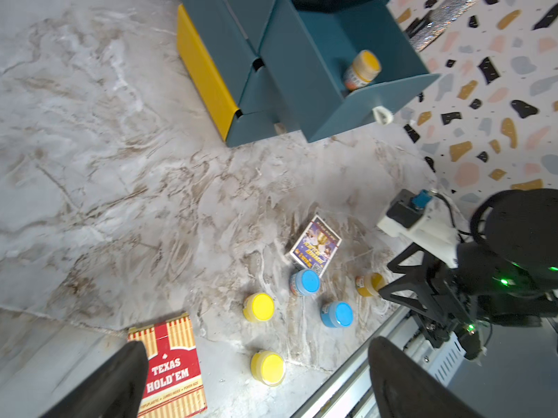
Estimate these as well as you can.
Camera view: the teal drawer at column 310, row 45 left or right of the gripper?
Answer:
The answer is right.
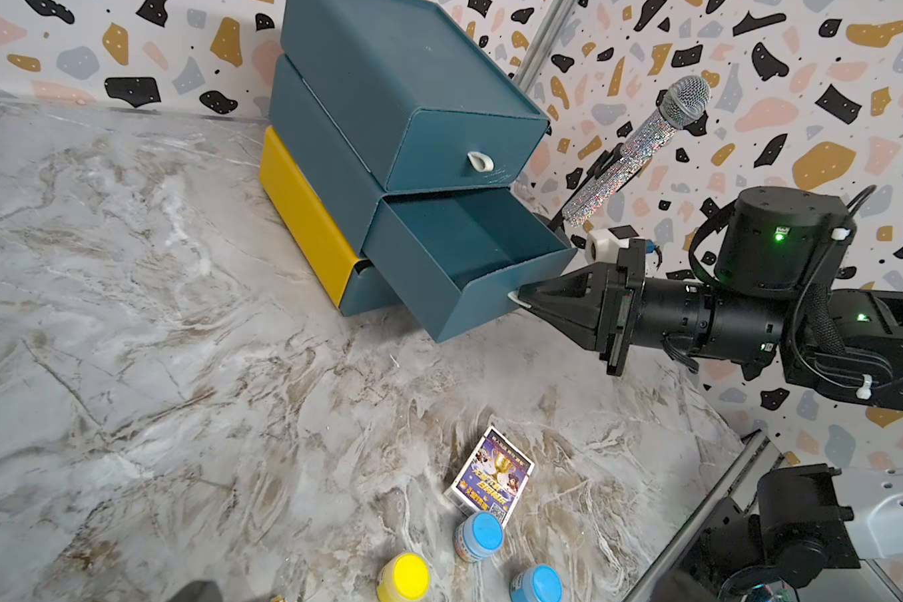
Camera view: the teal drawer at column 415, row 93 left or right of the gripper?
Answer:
The answer is left.
